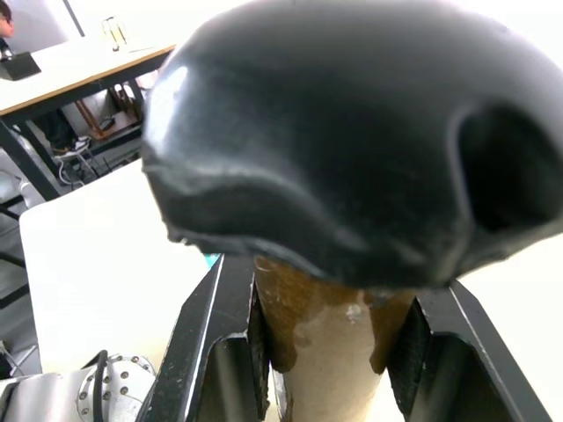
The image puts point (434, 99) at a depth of 5 cm.
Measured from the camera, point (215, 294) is 6 cm away.
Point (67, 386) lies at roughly 26 cm from the camera.
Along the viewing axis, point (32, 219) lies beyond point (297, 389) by 56 cm.
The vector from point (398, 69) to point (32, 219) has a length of 76 cm.
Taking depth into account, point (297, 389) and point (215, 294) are 3 cm apart.
